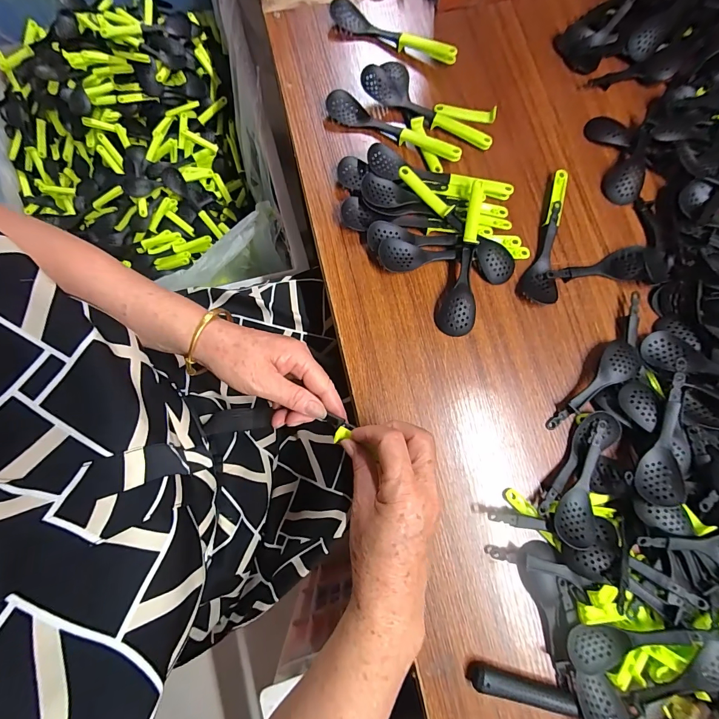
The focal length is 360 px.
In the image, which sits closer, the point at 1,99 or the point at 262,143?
the point at 262,143

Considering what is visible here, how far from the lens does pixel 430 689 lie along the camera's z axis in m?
0.336

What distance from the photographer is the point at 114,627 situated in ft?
0.550

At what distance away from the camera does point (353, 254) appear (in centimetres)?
41.9

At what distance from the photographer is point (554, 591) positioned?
34.8 cm

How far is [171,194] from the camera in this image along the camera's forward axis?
76.6cm

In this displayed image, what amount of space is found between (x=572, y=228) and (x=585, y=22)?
30.7 centimetres

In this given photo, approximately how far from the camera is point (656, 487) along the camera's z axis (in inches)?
13.71

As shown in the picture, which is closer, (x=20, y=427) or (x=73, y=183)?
(x=20, y=427)

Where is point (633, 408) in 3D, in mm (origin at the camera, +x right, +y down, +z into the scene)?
(282, 50, 370)

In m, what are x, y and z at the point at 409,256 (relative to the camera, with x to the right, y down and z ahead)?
(0.057, -0.118, 0.413)

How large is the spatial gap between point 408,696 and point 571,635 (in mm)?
931

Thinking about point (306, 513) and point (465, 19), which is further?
point (465, 19)

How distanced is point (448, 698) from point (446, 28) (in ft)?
2.593

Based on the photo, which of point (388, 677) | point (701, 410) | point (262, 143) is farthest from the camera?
point (262, 143)

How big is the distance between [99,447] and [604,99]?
2.219 feet

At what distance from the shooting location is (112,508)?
0.185m

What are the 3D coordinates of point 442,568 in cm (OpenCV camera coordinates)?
(8.3, 20.9, 35.9)

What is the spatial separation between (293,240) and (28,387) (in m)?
0.566

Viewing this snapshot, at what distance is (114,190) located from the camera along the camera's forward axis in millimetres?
738

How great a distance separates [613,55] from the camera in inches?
19.12

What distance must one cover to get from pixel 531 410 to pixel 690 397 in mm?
171

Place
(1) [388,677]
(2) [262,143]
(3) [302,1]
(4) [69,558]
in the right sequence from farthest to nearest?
(2) [262,143]
(3) [302,1]
(1) [388,677]
(4) [69,558]
